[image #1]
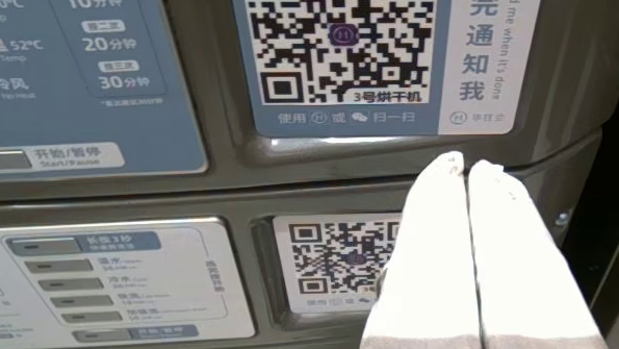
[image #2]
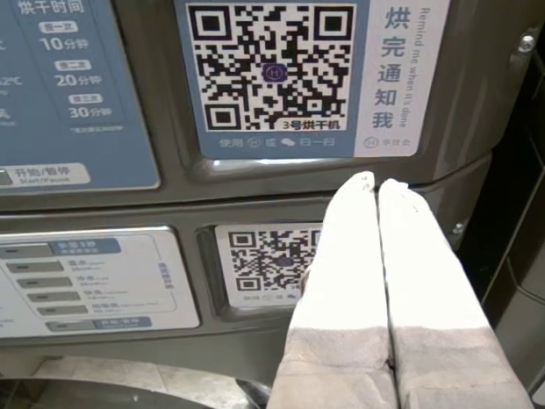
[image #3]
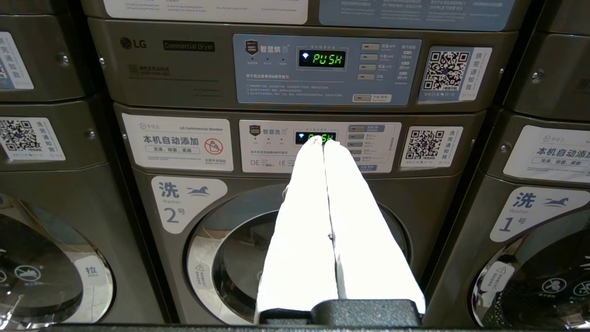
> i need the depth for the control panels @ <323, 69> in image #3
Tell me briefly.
Approximately 45.8 cm.
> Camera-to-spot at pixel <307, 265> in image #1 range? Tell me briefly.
Around 33.3 cm.
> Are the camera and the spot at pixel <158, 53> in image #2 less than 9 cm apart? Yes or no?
no
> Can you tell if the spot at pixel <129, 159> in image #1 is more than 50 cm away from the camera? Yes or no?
no
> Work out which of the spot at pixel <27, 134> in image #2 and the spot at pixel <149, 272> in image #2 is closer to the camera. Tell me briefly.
the spot at pixel <27, 134> in image #2
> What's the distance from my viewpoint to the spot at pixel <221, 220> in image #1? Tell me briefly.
About 30.0 cm from the camera.
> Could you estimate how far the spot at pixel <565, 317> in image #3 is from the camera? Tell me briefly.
Somewhere near 77.0 cm.
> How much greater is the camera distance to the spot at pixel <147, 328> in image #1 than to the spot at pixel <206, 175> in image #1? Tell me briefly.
It's 8.1 cm deeper.
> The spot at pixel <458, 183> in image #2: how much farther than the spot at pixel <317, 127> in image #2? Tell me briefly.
Something like 4.4 cm.
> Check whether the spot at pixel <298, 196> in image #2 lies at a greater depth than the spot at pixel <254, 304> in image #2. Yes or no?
no
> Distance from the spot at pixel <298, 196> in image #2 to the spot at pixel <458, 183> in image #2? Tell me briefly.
Roughly 8.6 cm.
